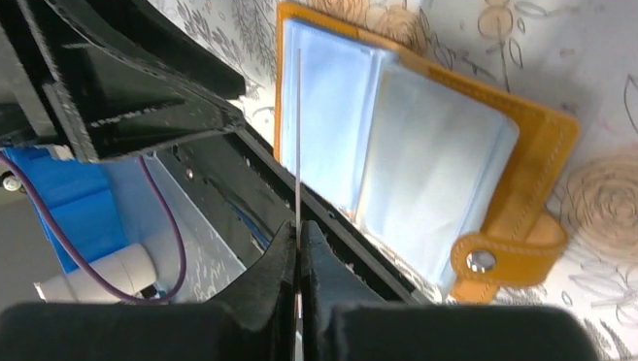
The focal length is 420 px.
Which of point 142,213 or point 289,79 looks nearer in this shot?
point 289,79

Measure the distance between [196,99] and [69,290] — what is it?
0.554m

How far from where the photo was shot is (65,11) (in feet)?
0.536

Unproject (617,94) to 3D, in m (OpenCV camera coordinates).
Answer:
(0.093, -0.027, 0.133)

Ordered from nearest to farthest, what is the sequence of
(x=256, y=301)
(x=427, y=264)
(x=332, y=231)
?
(x=256, y=301)
(x=427, y=264)
(x=332, y=231)

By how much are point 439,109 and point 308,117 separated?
87 mm

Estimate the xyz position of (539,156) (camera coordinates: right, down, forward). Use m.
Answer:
(0.076, -0.008, 0.148)

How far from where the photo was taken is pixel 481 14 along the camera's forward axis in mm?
154

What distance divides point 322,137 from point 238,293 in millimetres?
157

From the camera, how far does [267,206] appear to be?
32.8 cm

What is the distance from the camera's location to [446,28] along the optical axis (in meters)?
0.166

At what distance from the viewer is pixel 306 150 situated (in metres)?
0.247

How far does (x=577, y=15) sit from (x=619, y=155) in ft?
0.155

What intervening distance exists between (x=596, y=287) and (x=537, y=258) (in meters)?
0.032

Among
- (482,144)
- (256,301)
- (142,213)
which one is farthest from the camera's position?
(142,213)

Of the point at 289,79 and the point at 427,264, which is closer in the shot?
the point at 427,264

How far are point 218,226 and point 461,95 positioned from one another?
301mm

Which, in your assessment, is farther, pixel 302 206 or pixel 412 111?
pixel 302 206

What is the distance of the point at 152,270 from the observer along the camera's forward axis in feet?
2.298

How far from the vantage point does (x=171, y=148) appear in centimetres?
41.3

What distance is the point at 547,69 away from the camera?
145 millimetres

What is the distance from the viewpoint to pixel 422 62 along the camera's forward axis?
0.564 feet

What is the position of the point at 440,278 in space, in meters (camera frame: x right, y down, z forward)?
(0.055, 0.044, 0.194)
